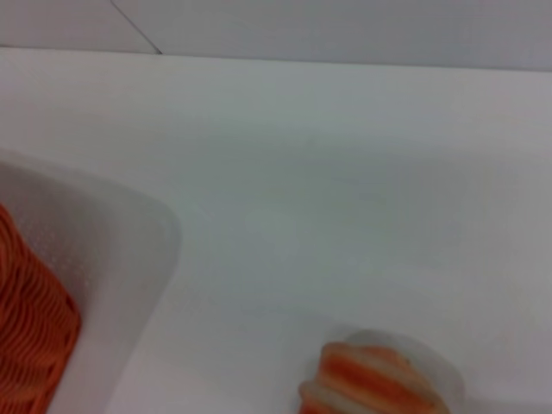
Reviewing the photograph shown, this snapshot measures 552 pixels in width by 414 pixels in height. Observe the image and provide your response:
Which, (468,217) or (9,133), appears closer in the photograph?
(468,217)

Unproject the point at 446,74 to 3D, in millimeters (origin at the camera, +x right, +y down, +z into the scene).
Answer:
(84, -68, 267)

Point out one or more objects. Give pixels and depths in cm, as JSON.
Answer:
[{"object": "basket", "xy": [30, 331], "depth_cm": 23.3}]

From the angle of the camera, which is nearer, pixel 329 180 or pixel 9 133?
pixel 329 180

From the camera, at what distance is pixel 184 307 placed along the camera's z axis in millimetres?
273

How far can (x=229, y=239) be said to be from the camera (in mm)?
278

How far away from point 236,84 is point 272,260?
0.117 meters

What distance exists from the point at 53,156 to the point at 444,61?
9.97 inches

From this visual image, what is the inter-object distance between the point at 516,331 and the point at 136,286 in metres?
0.191

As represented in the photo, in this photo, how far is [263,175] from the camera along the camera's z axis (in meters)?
0.285

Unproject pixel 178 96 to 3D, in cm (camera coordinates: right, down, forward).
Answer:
(-6.5, -7.1, 33.0)

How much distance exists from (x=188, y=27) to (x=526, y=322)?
237 millimetres

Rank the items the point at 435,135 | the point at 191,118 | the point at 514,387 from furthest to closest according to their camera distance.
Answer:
1. the point at 191,118
2. the point at 435,135
3. the point at 514,387

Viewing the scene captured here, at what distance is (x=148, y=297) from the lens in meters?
0.283

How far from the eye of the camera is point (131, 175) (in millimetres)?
320

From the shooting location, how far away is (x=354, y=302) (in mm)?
242

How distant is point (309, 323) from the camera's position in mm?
246

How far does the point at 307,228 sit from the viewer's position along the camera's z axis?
26.4 centimetres
